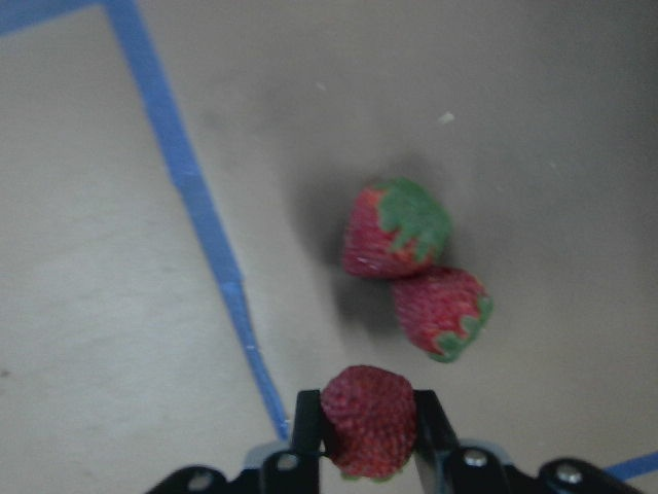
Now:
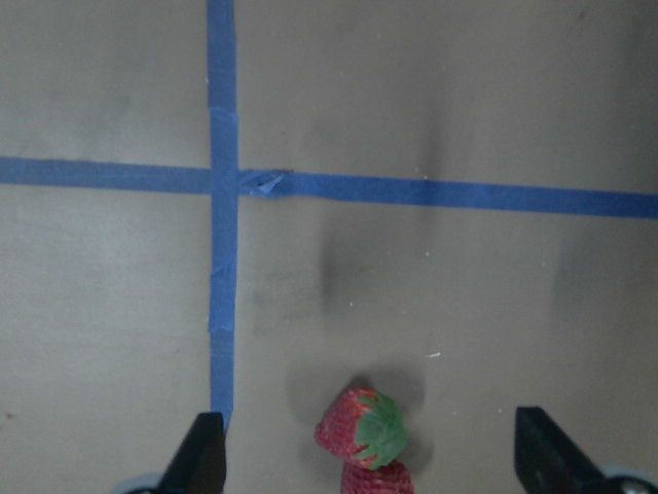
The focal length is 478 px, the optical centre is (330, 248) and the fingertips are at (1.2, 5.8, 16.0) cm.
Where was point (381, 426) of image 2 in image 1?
[408, 199]
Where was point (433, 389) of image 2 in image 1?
[460, 167]
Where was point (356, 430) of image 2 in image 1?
[379, 215]
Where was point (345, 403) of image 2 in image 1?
[361, 201]
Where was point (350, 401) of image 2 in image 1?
[364, 196]
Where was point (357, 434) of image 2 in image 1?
[381, 220]
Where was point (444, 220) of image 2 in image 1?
out of view
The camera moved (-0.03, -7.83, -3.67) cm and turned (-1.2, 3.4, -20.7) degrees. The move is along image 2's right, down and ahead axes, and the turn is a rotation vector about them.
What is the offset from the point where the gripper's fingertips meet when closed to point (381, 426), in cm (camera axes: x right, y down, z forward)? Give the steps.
Same point in image 1: (408, 199)
Lens distortion: small
Without the rotation = (408, 199) rotated by (1.2, -3.4, 20.7) degrees = (394, 215)
Parallax in y = 215 − 426 = -211 px
Pixels from centre = 215 − 248 = -33 px
Depth = (focal length × move down − pixels from centre × move ahead) ÷ parallax = (478 × (-7.83) − (-33) × (-3.67)) ÷ (-211) = (-3742.74 − 121.11) ÷ (-211) = -3863.85 ÷ (-211) = 18.3 cm
Right of the camera = (x − centre x) × depth ÷ focal length = (381 − 330) × 18.3 ÷ 478 = 2.0 cm
Down from the camera = (y − centre y) × depth ÷ focal length = (426 − 248) × 18.3 ÷ 478 = 6.8 cm
From the fingertips = (right, down, depth) − fingertips = (2.0, 6.8, 18.3) − (1.2, 5.8, 16.0) = (0.8, 1.0, 2.3) cm
Between the fingers? no
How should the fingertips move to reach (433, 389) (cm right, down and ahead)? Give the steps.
Same point in image 1: (460, 167)
Lens distortion: small
Without the rotation = (460, 167) rotated by (1.2, -3.4, 20.7) degrees = (452, 204)
Parallax in y = 204 − 389 = -185 px
Pixels from centre = 204 − 248 = -44 px
Depth = (focal length × move down − pixels from centre × move ahead) ÷ parallax = (478 × (-7.83) − (-44) × (-3.67)) ÷ (-185) = (-3742.74 − 161.48) ÷ (-185) = -3904.22 ÷ (-185) = 21.1 cm
Right of the camera = (x − centre x) × depth ÷ focal length = (433 − 330) × 21.1 ÷ 478 = 4.5 cm
Down from the camera = (y − centre y) × depth ÷ focal length = (389 − 248) × 21.1 ÷ 478 = 6.2 cm
From the fingertips = (right, down, depth) − fingertips = (4.5, 6.2, 21.1) − (1.2, 5.8, 16.0) = (3.3, 0.4, 5.1) cm
Between the fingers? no
